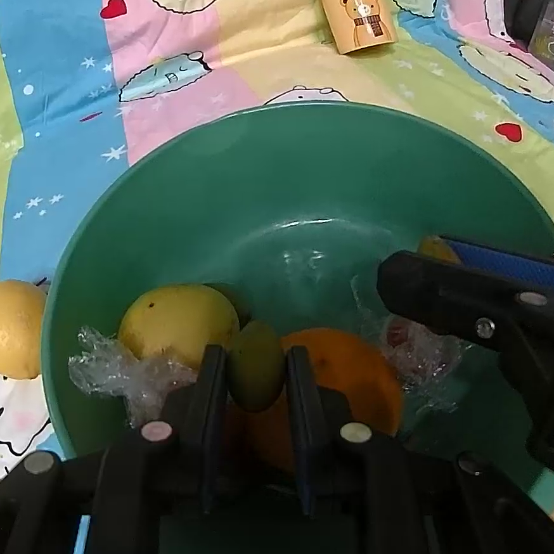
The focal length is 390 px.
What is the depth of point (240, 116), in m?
0.186
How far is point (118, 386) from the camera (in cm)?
12.1
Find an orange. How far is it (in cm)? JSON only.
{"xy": [348, 373], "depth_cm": 13.4}
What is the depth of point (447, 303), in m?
0.088
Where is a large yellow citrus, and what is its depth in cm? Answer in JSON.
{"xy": [177, 325], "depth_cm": 15.2}
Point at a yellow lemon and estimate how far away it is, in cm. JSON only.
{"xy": [9, 328], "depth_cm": 16.8}
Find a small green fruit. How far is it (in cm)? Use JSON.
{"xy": [257, 376], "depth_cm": 11.1}
